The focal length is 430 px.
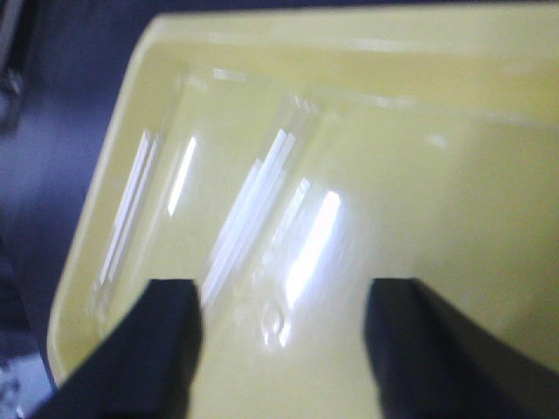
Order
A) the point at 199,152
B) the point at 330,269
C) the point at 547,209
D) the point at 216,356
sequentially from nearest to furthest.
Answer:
1. the point at 547,209
2. the point at 330,269
3. the point at 216,356
4. the point at 199,152

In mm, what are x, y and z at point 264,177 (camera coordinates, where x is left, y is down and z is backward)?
(8, -10, -229)

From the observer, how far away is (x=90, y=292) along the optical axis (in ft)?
1.071

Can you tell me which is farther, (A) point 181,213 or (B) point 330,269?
(A) point 181,213

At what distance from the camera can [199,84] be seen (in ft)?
0.977

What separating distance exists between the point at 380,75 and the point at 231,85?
0.122 meters

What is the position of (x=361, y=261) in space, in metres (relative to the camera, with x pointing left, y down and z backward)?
(-0.032, 0.026, -0.172)

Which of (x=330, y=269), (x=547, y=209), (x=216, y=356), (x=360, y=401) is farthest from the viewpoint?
(x=216, y=356)

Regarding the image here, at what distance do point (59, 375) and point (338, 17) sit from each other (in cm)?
28.1

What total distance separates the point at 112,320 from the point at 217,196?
0.145 m

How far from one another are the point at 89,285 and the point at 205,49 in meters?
0.193

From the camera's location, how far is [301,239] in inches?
7.84

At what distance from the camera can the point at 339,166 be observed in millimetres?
191

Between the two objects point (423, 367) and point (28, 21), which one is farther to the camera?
point (28, 21)

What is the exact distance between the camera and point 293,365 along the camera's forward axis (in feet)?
0.618

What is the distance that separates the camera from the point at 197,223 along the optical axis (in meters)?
0.271

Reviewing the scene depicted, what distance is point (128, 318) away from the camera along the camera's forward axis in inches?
3.68

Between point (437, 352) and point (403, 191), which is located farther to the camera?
point (403, 191)

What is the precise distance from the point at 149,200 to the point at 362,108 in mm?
190

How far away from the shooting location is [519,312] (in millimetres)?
128

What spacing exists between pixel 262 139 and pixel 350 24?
91mm

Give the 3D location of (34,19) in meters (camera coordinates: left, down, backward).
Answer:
(0.456, -0.330, -0.807)

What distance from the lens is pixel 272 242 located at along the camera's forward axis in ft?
0.700
